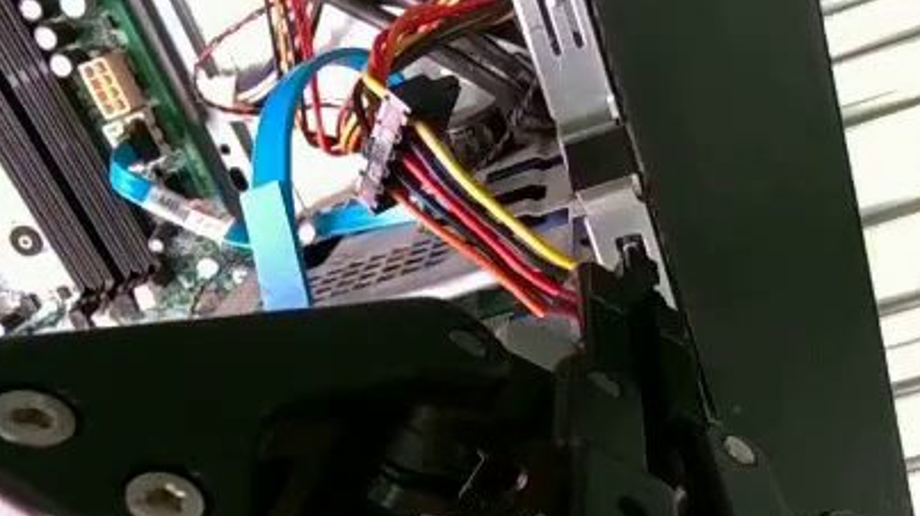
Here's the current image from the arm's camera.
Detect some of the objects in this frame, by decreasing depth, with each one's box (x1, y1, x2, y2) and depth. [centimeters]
1. blue flat cable: [110, 142, 153, 203], 27.7 cm
2. blue flat cable: [315, 201, 415, 237], 26.9 cm
3. blue flat cable: [242, 48, 368, 311], 15.1 cm

